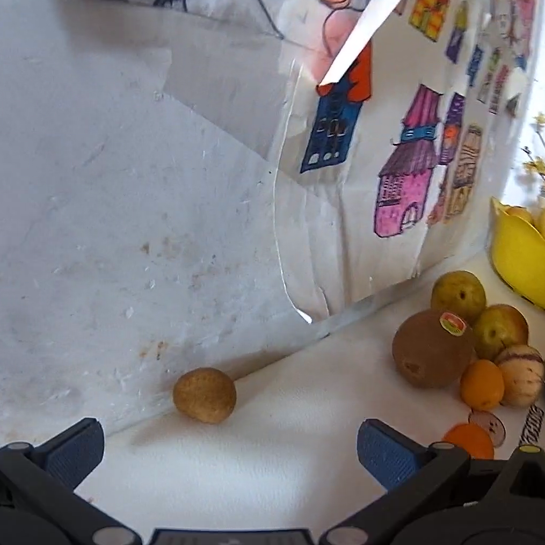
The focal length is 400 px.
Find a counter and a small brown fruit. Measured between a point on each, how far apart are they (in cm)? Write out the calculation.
Counter: at (281, 469), depth ~ 17.7 cm
Small brown fruit: at (205, 394), depth ~ 17.9 cm
Gap across the image ~ 5.0 cm
Depth gap = 17.9 - 17.7 = 0.2 cm
Total distance = sqrt(gap across the image**2 + depth gap**2) = sqrt(5.0**2 + 0.2**2) = 5.0 cm
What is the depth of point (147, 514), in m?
0.146
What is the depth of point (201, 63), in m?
0.115
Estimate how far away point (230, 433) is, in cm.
19.1
